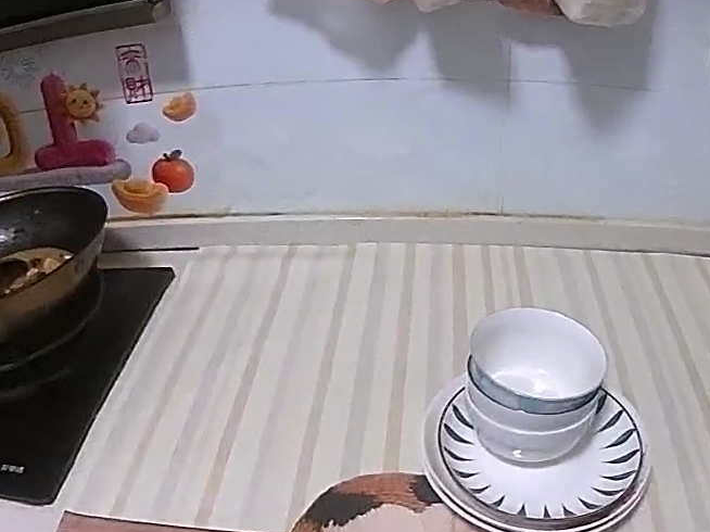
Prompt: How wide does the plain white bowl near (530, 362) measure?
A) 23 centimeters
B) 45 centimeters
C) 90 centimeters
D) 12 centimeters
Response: D)

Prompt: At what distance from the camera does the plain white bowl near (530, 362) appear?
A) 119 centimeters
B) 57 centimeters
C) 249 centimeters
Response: B)

